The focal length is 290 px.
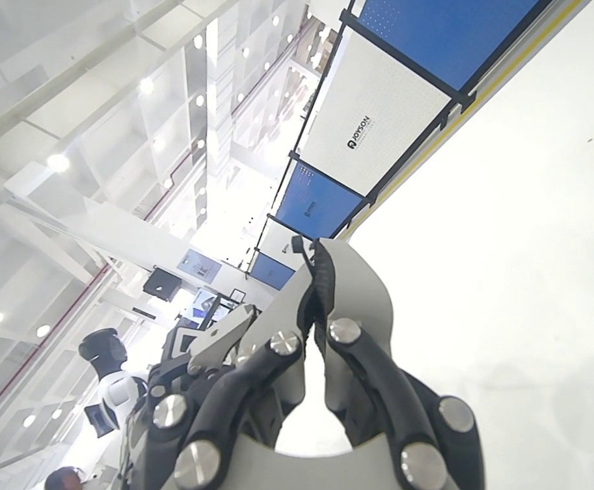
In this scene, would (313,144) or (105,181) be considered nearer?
(313,144)

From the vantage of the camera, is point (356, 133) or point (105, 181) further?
point (105, 181)

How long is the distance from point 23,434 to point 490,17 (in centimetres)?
704.4

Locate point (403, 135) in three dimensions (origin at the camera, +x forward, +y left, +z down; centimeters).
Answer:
(190.0, -72.1, -72.8)

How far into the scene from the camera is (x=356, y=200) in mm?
2618

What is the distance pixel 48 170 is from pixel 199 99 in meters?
2.658

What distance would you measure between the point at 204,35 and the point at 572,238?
5288 mm

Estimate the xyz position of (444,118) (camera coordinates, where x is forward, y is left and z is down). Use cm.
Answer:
(169.5, -90.2, -76.9)

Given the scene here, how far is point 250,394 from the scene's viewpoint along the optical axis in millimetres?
77

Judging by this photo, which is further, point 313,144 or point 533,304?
point 313,144

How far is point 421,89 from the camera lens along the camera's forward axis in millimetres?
1626

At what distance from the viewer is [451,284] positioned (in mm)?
266

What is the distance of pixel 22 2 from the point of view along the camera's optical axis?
2863mm

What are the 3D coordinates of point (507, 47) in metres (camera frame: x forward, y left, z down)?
(1.287, -0.995, -0.926)

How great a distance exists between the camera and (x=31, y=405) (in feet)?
15.367

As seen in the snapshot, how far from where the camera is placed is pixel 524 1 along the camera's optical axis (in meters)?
1.142

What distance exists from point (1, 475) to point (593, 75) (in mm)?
6911

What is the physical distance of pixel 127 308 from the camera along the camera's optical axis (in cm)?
502.1

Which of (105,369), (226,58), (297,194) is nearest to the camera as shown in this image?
(105,369)

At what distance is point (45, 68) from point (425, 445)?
435.0 centimetres

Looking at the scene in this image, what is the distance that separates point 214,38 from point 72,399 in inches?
238.15

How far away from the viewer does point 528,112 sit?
282mm

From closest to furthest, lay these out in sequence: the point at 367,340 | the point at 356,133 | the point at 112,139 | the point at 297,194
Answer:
the point at 367,340, the point at 356,133, the point at 297,194, the point at 112,139
